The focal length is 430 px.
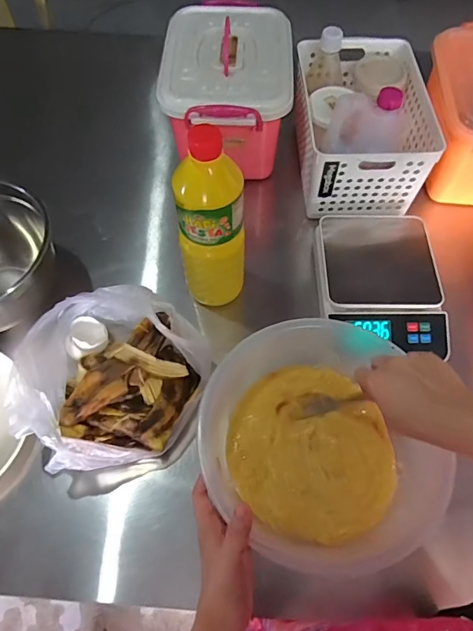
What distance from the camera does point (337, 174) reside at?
60.3 centimetres

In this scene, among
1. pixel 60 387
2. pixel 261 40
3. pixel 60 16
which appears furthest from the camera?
pixel 60 16

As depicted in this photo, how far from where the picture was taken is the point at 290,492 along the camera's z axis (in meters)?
0.455

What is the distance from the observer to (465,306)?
807 millimetres

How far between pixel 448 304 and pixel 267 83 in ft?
1.699

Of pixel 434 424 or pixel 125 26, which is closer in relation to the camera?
pixel 434 424

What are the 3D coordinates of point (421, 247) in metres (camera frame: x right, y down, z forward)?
(0.259, -0.094, 0.605)

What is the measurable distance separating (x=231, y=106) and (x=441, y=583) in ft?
2.099

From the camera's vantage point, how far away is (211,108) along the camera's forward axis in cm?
59.5

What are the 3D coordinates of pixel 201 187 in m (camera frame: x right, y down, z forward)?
(-0.036, -0.132, 0.452)

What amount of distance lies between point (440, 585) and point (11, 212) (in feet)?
2.256

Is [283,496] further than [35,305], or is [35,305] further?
[35,305]

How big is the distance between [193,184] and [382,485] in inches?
14.81

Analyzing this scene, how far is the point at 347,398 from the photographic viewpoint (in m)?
0.507

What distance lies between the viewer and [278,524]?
0.438 meters

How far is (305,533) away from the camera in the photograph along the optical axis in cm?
43.4

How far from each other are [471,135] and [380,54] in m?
0.227

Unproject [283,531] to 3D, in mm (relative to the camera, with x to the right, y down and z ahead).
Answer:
(47, 216, 434)

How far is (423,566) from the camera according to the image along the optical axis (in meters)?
0.497

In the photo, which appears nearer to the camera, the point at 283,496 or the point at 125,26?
the point at 283,496

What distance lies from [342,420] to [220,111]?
43.5cm

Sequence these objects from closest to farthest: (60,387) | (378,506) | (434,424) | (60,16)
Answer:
(434,424) → (378,506) → (60,387) → (60,16)

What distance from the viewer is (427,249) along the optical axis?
23.65 inches
